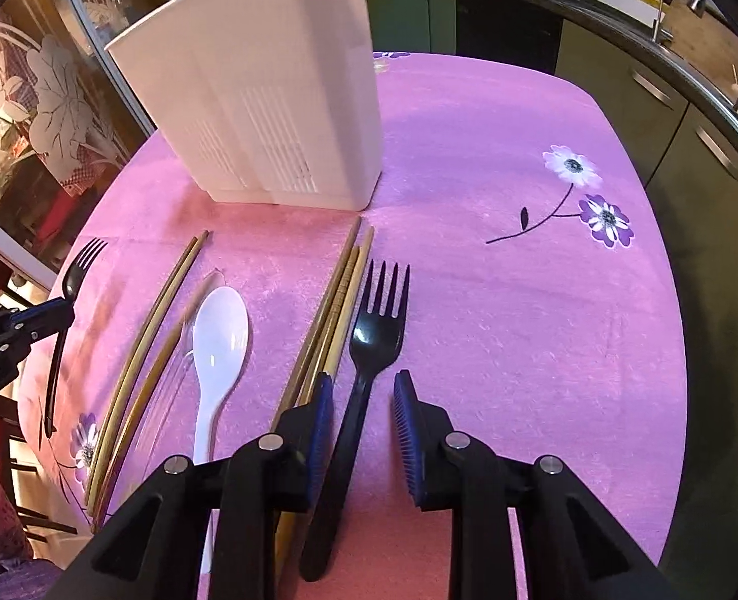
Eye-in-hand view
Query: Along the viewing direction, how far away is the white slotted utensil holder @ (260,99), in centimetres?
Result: 12.2 cm
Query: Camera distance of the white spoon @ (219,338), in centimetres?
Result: 15.6 cm
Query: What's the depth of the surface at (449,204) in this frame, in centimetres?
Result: 19.2 cm
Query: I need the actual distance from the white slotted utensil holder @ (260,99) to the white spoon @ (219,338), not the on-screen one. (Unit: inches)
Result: 5.0 in
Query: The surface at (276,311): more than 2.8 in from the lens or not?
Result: yep
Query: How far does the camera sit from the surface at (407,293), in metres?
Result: 0.165 m
